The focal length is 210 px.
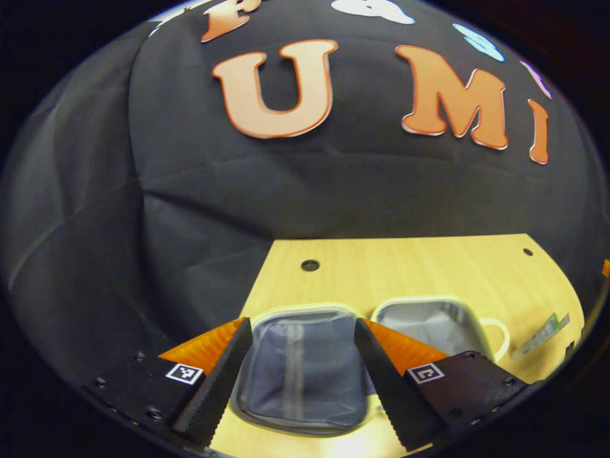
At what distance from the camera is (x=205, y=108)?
1.361 ft

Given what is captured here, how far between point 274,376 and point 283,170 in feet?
1.795

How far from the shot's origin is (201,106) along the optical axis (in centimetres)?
40.8

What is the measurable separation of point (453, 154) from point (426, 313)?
480mm

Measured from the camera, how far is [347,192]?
57.4cm

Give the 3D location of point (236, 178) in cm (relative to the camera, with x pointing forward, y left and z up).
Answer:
(57.4, 20.0, 17.0)

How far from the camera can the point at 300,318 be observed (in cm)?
37.0

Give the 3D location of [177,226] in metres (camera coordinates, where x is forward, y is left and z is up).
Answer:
(0.624, 0.440, 0.012)

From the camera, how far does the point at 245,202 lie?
62.4 centimetres

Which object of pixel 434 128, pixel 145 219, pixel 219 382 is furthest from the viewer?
pixel 145 219

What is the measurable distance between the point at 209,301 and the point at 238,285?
15.7 centimetres

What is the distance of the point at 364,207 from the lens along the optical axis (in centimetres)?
60.1

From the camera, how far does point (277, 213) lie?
25.45 inches

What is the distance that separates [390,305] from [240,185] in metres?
0.536

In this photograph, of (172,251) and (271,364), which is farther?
(172,251)

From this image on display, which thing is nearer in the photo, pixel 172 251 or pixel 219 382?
pixel 219 382

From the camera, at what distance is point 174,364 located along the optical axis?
61 mm

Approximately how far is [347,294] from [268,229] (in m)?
0.363

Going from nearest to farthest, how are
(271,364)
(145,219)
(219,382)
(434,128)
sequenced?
(219,382), (271,364), (434,128), (145,219)

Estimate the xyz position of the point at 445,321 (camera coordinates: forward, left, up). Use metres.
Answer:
(0.343, -0.316, -0.232)

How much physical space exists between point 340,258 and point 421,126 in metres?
0.489

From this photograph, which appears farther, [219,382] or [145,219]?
[145,219]

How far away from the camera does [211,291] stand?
729 millimetres
